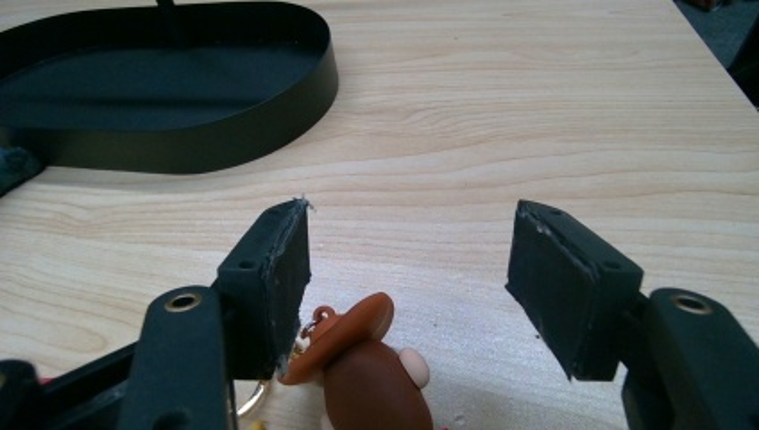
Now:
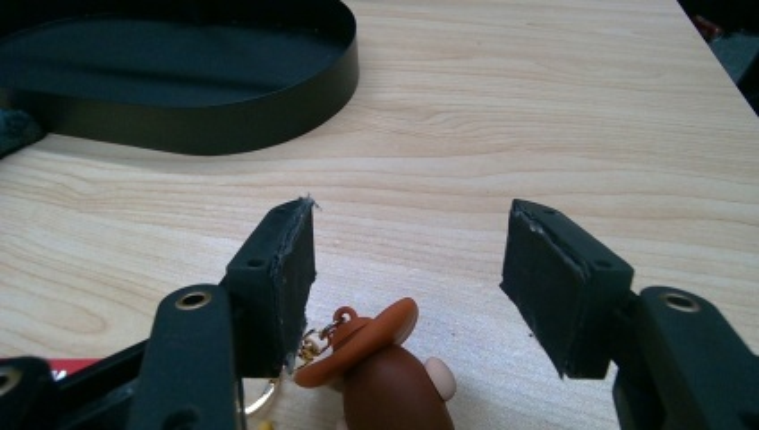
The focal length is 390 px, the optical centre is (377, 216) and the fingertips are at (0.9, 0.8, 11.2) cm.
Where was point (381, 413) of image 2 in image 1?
[357, 404]
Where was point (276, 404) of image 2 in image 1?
[267, 404]
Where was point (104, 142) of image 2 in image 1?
[99, 170]
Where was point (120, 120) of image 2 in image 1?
[112, 148]
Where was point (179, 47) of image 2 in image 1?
[167, 71]
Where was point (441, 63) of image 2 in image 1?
[418, 62]
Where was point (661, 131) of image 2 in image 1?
[638, 109]
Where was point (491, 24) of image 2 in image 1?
[467, 18]
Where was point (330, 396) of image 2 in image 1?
[316, 393]
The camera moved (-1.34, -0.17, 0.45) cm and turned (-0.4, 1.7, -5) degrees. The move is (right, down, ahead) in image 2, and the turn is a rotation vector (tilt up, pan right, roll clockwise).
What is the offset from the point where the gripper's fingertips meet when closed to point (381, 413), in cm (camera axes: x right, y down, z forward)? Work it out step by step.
In image 1: (357, 404)
Lens distortion: small
Corrected for the turn = (357, 404) rotated by (0.4, -1.7, 5) degrees = (329, 398)
Disparity in x = 329 − 381 = -52 px
Pixels from centre = 329 − 377 = -48 px
Depth = (focal length × move right − pixels from centre × move ahead) / disparity = (390 × (-1.34) − (-48) × 0.45) / (-52) = (-522.6 − (-21.6)) / (-52) = -501 / (-52) = 9.6 cm
Right of the camera = (x − centre x) × depth / focal length = (381 − 377) × 9.6 / 390 = 0.1 cm
Down from the camera = (y − centre y) × depth / focal length = (413 − 216) × 9.6 / 390 = 4.8 cm
Offset = (right, down, depth) − fingertips = (0.1, 4.8, 9.6) − (0.9, 0.8, 11.2) = (-0.8, 4.0, -1.6) cm
Would the fingertips close on that exact spot? no
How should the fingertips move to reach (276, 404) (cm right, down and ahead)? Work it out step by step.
In image 1: (267, 404)
Lens distortion: small
Corrected for the turn = (267, 404) rotated by (0.4, -1.7, 5) degrees = (239, 392)
Disparity in x = 239 − 276 = -37 px
Pixels from centre = 239 − 377 = -138 px
Depth = (focal length × move right − pixels from centre × move ahead) / disparity = (390 × (-1.34) − (-138) × 0.45) / (-37) = (-522.6 − (-62.1)) / (-37) = -460.5 / (-37) = 12.4 cm
Right of the camera = (x − centre x) × depth / focal length = (276 − 377) × 12.4 / 390 = -3.2 cm
Down from the camera = (y − centre y) × depth / focal length = (404 − 216) × 12.4 / 390 = 6.0 cm
Offset = (right, down, depth) − fingertips = (-3.2, 6.0, 12.4) − (0.9, 0.8, 11.2) = (-4.1, 5.2, 1.2) cm
Would the fingertips close on that exact spot? no
